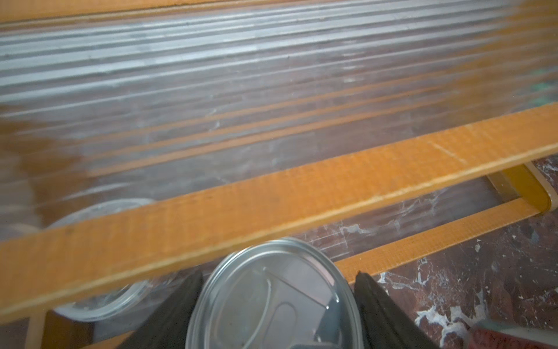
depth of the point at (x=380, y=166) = 7.4cm
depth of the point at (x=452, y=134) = 8.3cm
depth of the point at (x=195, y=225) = 6.2cm
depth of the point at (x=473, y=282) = 20.9cm
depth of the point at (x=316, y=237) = 21.7cm
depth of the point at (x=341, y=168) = 7.3cm
